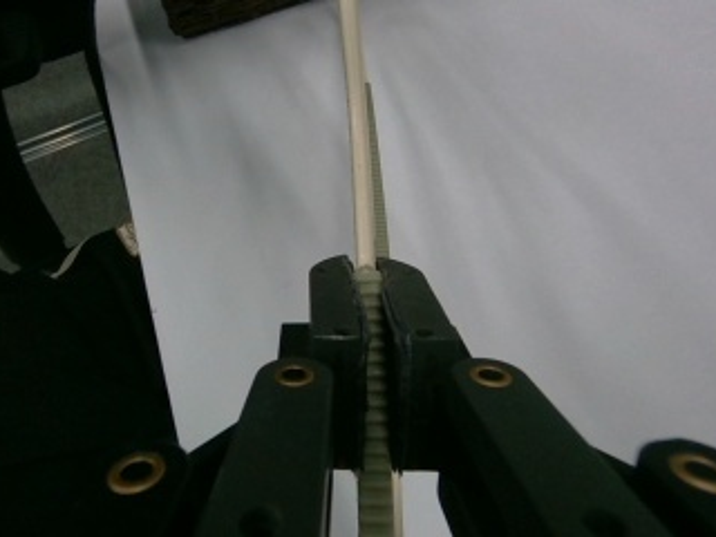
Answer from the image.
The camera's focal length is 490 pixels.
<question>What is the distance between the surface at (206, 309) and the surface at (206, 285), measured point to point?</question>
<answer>approx 15 mm</answer>
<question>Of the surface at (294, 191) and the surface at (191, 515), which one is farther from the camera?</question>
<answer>The surface at (294, 191) is more distant.</answer>
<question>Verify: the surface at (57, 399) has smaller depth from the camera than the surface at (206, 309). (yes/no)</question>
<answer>No</answer>
